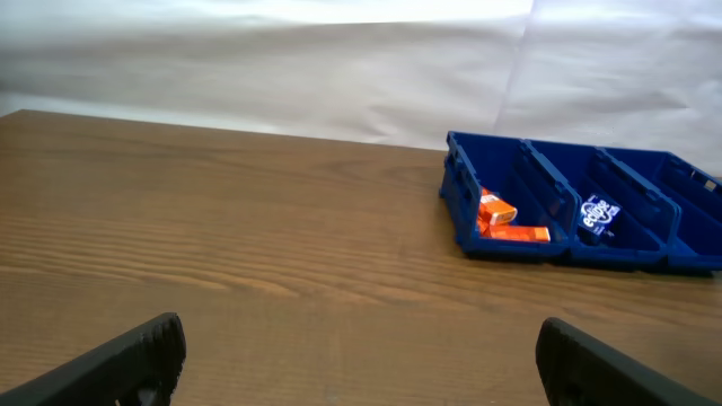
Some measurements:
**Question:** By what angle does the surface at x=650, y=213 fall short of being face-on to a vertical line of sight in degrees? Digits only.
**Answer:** 90

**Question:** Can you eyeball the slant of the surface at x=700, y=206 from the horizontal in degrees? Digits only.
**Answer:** 87

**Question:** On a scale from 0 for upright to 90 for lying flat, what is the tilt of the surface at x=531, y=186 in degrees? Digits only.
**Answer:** 6

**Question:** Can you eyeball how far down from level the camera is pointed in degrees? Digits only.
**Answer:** 33

